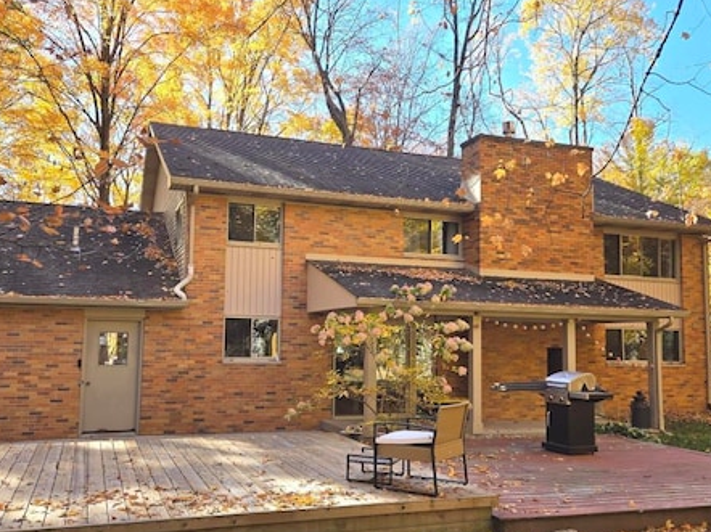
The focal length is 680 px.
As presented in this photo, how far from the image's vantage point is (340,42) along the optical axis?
15.5 m

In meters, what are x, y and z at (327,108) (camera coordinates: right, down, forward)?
(-1.05, -5.87, 25.24)

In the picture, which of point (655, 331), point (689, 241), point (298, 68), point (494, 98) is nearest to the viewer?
point (494, 98)

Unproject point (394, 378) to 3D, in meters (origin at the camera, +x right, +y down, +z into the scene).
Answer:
(0.66, 1.89, 11.32)

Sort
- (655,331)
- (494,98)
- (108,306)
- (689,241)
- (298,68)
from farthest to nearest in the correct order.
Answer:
(298,68) > (689,241) > (655,331) > (108,306) > (494,98)

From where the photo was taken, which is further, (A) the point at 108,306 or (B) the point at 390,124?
(B) the point at 390,124

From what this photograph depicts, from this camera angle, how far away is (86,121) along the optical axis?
68.6ft

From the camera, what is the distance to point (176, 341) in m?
12.5

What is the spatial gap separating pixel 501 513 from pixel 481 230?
27.2 ft

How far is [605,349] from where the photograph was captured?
16.3 m

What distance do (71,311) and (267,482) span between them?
6480 millimetres

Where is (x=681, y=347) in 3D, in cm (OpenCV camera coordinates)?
(813, 205, 1700)

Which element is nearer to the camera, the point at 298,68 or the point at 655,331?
the point at 655,331

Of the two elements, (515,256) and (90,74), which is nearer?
(515,256)

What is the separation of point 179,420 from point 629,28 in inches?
451

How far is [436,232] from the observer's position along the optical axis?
14937 mm

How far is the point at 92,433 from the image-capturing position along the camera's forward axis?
39.4ft

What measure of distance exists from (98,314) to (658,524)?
31.1 feet

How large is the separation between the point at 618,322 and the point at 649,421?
221 centimetres

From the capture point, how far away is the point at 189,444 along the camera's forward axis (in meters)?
9.94

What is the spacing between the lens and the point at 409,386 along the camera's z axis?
36.6 feet

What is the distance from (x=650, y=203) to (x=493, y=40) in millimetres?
15656

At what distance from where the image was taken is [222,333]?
42.0 feet
